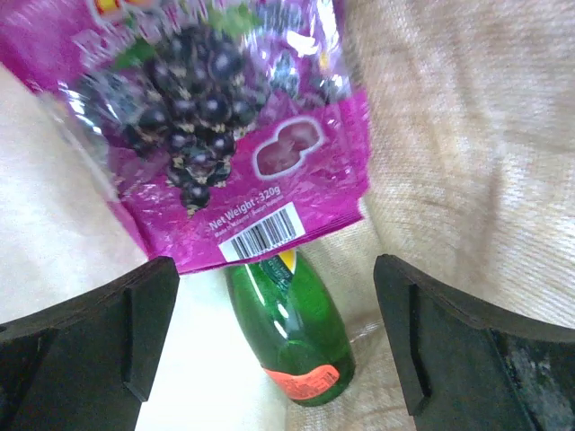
Q: Horizontal alignment with the purple packet at column 225, row 117 requires moving which way, left or right?
A: left
Q: What is the projected distance from the fingertips to the purple packet at column 225, row 117 along the approach direction? [centimeters]
A: 5.3
